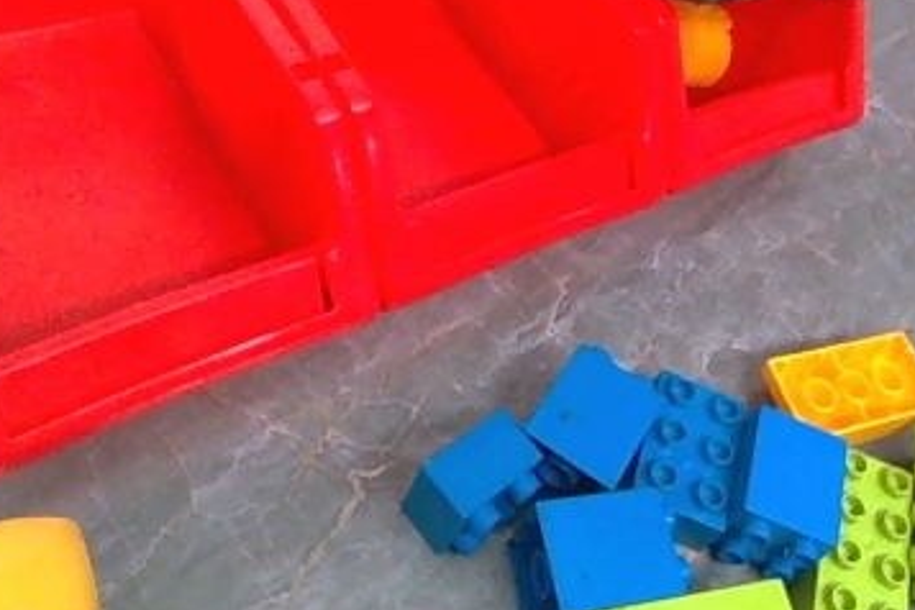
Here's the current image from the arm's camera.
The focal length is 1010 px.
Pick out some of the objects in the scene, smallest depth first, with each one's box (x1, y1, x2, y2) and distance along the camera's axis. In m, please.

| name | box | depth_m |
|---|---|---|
| blue toy brick | [402, 410, 551, 556] | 0.282 |
| blue toy brick | [525, 346, 661, 490] | 0.307 |
| blue toy brick | [713, 408, 848, 582] | 0.311 |
| blue toy brick | [633, 372, 748, 548] | 0.321 |

